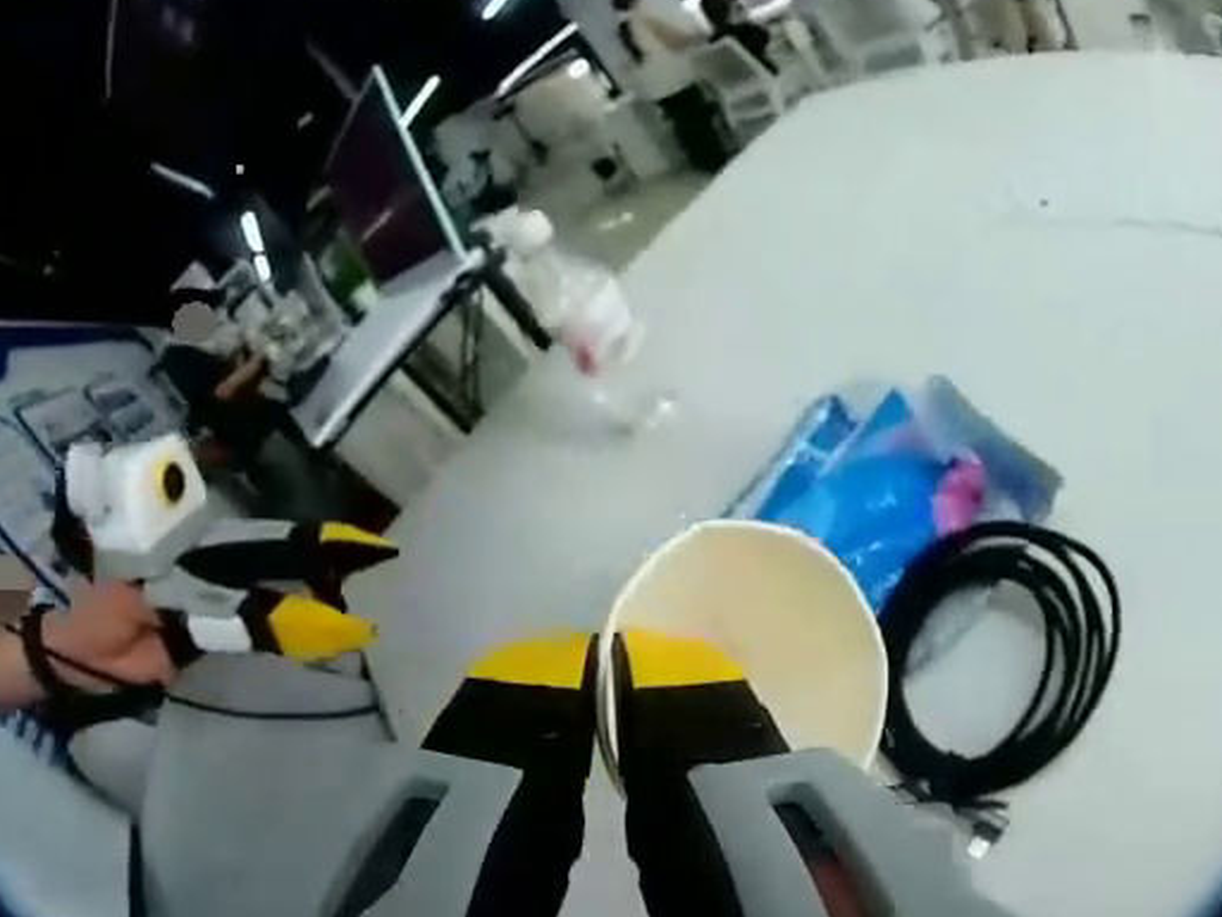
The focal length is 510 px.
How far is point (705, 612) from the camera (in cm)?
10.5
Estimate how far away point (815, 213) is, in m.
0.479
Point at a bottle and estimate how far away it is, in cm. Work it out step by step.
Location: (574, 292)
Edges: (554, 338), (622, 295)
Size in pixels = sqrt((622 - 554)**2 + (338 - 295)**2) = 80 px
Actual size ~ 5.4 cm
Depth = focal length * actual size / size in pixels = 510 * 5.4 / 80 = 34.4 cm
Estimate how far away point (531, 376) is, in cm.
58.0
